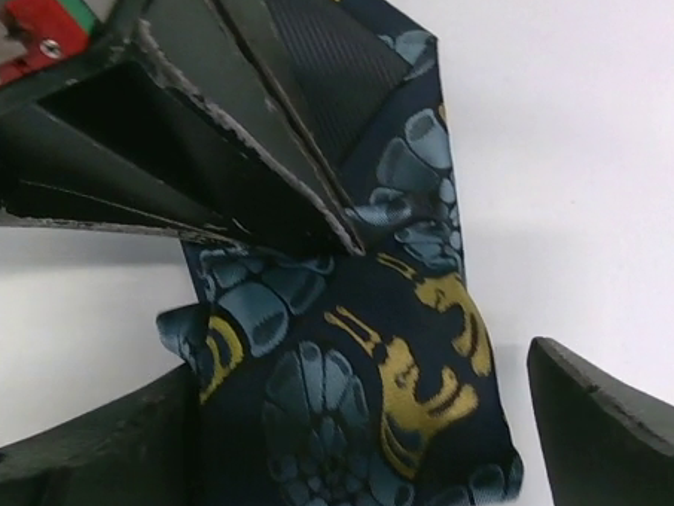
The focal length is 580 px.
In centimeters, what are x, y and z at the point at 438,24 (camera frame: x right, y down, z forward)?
(2.7, -6.0, 15.8)

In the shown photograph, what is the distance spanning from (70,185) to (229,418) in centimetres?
5.5

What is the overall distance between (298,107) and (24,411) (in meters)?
0.119

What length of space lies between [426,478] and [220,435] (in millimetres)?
44

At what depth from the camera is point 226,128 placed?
10.0cm

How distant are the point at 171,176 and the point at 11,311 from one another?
0.086 meters

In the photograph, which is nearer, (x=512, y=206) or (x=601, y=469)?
(x=601, y=469)

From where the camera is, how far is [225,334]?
0.131m

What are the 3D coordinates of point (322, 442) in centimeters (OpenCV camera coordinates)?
(-0.3, 4.0, 12.2)

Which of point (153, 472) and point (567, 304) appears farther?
point (567, 304)

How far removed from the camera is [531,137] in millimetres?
157

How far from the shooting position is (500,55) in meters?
0.157

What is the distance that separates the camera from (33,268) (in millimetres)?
166

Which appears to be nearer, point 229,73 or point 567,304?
point 229,73

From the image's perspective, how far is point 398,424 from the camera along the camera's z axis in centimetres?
12.3

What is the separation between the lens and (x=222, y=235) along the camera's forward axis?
0.128 m

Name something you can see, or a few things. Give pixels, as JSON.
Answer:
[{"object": "navy floral tie", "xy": [354, 430]}]

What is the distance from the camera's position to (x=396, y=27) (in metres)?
0.145
